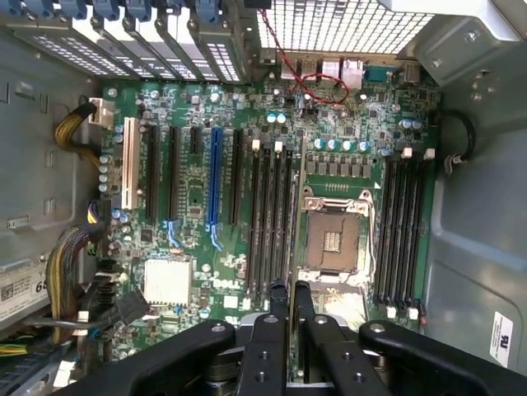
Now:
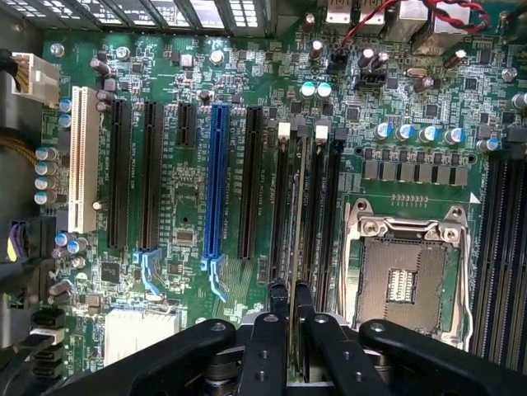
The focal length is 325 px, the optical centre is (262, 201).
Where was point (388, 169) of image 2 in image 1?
[321, 167]
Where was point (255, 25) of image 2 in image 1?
[237, 79]
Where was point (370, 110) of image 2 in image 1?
[311, 130]
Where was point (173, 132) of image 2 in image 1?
[187, 145]
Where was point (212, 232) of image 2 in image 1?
[213, 208]
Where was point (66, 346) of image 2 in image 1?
[117, 284]
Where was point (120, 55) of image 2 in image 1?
[153, 96]
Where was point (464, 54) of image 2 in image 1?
[365, 97]
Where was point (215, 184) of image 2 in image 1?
[214, 178]
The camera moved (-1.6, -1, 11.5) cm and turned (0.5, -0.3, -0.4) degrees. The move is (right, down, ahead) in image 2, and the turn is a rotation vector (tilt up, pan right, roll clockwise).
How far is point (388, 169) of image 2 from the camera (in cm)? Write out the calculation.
Same point in image 1: (321, 167)
Lens distortion: small
Without the rotation = (321, 167) rotated by (-0.5, 0.3, 0.4) degrees = (323, 170)
Disparity in x = 323 − 388 = -65 px
Pixels from centre = 323 − 262 = 61 px
Depth = (focal length × move right − pixels from centre × move ahead) / disparity = (325 × (-1.6) − 61 × 11.5) / (-65) = (-520 − 701.5) / (-65) = -1221.5 / (-65) = 18.8 cm
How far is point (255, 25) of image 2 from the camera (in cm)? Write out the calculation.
Same point in image 1: (237, 79)
Lens distortion: small
Without the rotation = (237, 79) rotated by (-0.5, 0.3, 0.4) degrees = (240, 82)
Disparity in y = 82 − 25 = 57 px
Pixels from centre = 82 − 201 = -119 px
Depth = (focal length × move down − pixels from centre × move ahead) / disparity = (325 × (-1) − (-119) × 11.5) / 57 = (-325 − (-1368.5)) / 57 = 1043.5 / 57 = 18.3 cm
